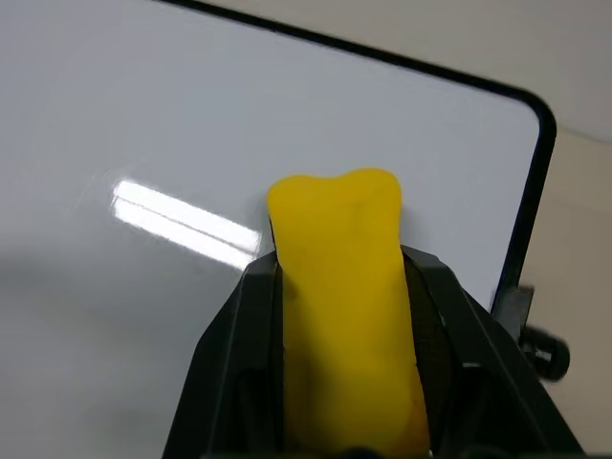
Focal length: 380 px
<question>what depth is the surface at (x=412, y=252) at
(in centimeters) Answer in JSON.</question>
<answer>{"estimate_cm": 9.5}</answer>
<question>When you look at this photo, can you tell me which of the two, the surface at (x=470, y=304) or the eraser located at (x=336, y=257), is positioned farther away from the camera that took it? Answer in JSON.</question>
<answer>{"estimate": "eraser located at (x=336, y=257)"}</answer>
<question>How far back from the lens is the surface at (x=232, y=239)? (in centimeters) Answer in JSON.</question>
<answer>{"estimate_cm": 12.2}</answer>
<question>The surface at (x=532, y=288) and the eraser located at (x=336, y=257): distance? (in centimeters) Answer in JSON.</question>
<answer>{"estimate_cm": 6.3}</answer>
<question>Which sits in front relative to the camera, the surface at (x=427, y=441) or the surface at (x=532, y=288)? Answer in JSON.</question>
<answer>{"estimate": "surface at (x=427, y=441)"}</answer>
